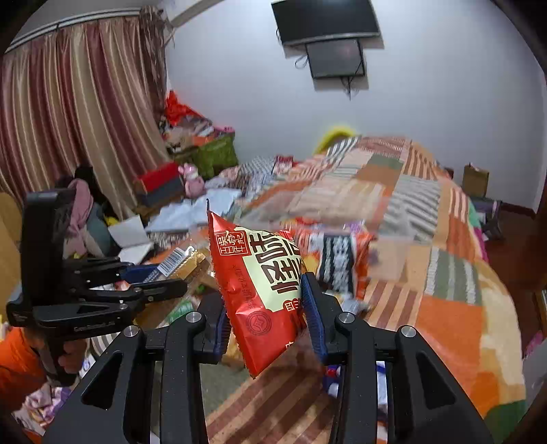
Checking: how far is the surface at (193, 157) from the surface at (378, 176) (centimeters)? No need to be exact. 151 cm.
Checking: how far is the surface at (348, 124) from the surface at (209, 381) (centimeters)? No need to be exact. 168 cm.
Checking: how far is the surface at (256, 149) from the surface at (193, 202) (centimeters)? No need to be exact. 105 cm.
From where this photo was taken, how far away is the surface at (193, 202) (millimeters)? 1050 mm.
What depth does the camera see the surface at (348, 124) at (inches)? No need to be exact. 55 in.
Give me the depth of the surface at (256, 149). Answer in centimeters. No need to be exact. 188 cm.
